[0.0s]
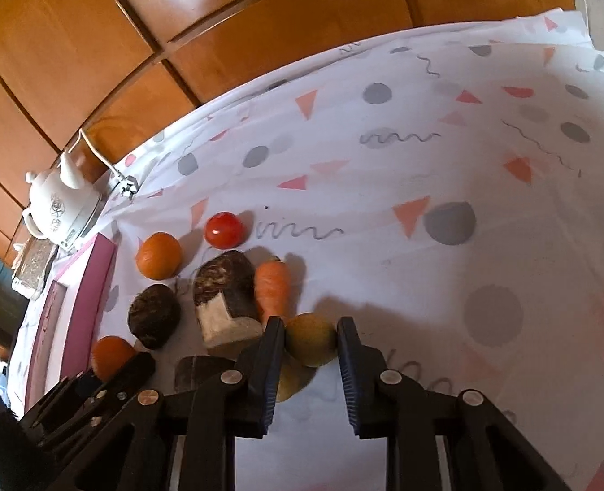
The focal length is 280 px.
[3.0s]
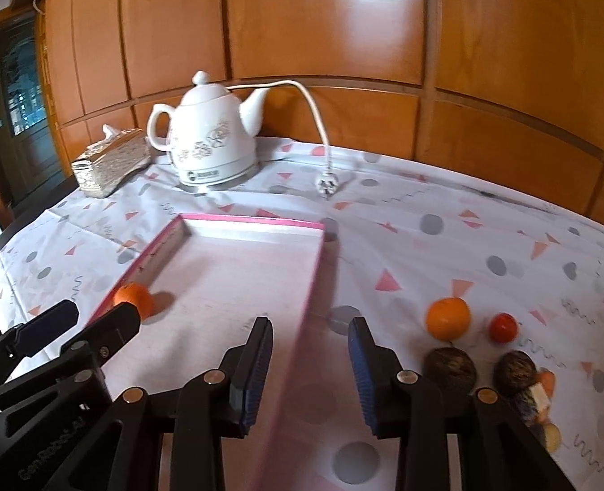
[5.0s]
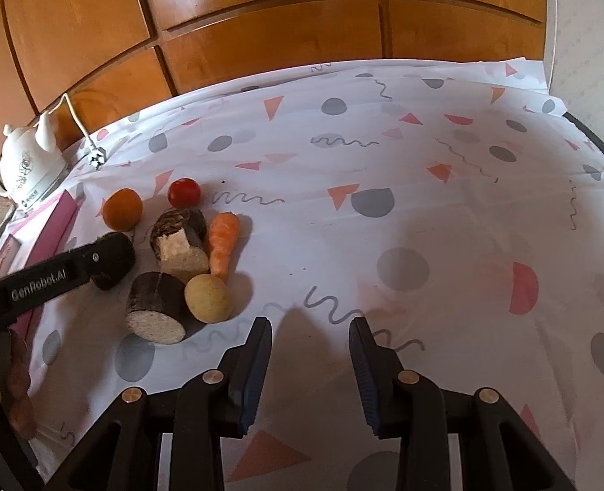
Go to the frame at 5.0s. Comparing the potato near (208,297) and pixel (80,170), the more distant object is pixel (80,170).
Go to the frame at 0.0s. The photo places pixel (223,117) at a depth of 371 mm.
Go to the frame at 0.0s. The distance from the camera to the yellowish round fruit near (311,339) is 113 mm.
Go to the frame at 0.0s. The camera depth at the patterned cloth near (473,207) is 137 mm.
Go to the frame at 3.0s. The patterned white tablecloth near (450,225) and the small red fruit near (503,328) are 154 mm apart.
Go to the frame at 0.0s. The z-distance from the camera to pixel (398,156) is 188 mm.
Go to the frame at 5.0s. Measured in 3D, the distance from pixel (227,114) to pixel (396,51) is 314 mm.
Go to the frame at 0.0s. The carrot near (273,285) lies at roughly 147 mm from the camera.
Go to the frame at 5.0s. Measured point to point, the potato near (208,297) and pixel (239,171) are 148 mm apart.
